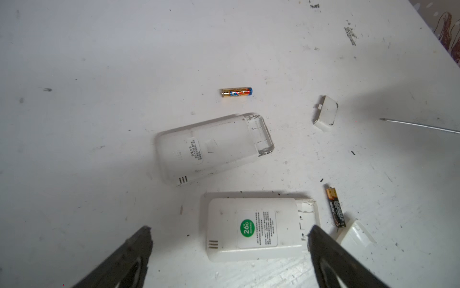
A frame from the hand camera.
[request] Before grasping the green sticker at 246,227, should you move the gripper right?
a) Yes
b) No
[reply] a)
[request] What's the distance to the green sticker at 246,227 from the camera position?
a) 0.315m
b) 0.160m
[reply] b)
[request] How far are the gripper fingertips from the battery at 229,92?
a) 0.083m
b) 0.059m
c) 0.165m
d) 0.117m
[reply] c)
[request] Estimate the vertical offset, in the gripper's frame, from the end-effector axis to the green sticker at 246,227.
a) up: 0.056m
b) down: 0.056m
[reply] b)
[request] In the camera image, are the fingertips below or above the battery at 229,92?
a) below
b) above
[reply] a)
